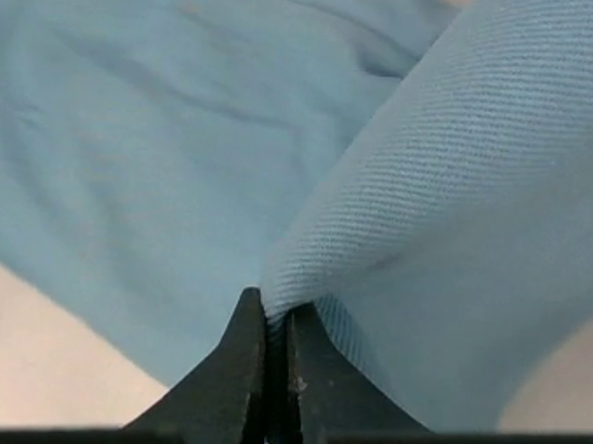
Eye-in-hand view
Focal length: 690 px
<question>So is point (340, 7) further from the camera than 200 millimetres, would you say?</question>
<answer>Yes.</answer>
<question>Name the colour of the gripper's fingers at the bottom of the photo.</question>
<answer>Black or very dark grey</answer>
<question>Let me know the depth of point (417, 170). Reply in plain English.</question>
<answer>Point (417, 170) sits about 126 millimetres away.</answer>
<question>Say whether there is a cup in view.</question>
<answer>No, there is no cup in view.</answer>
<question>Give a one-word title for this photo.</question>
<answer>Fabric</answer>
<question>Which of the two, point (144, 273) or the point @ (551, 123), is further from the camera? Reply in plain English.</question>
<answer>Point (144, 273), it's more distant.</answer>
